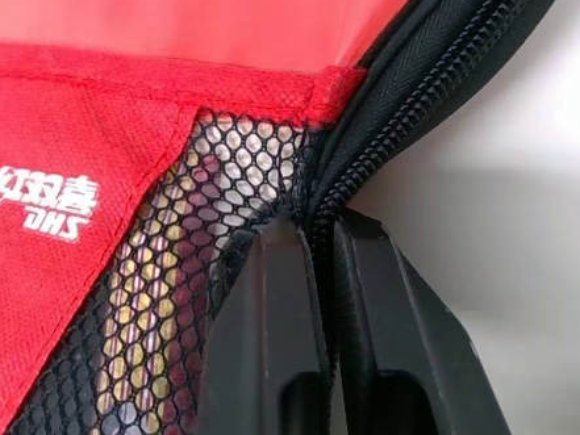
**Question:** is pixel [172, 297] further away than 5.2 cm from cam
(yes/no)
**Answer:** Yes.

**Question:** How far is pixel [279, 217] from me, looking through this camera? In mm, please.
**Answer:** 87 mm.

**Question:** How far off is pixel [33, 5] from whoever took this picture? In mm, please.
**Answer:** 132 mm.

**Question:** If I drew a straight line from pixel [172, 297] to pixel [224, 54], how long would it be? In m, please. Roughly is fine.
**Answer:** 0.05 m.

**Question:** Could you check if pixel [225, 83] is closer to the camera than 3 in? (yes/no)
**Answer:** No.

